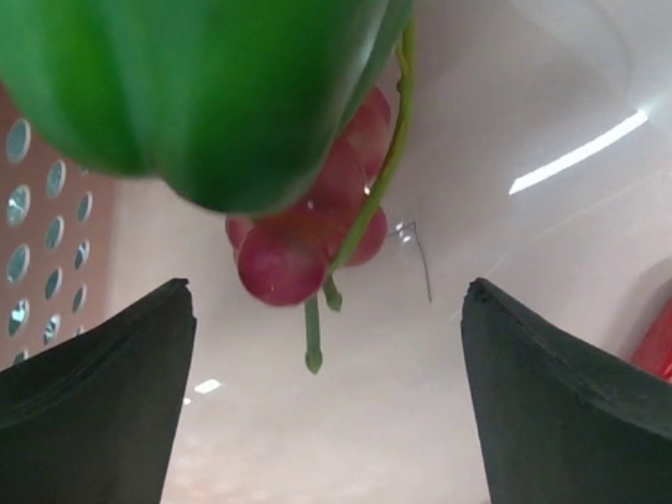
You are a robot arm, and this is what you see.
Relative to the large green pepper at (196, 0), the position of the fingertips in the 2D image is lower.
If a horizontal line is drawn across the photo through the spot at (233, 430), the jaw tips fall above it.
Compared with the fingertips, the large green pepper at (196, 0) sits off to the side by 13mm left.
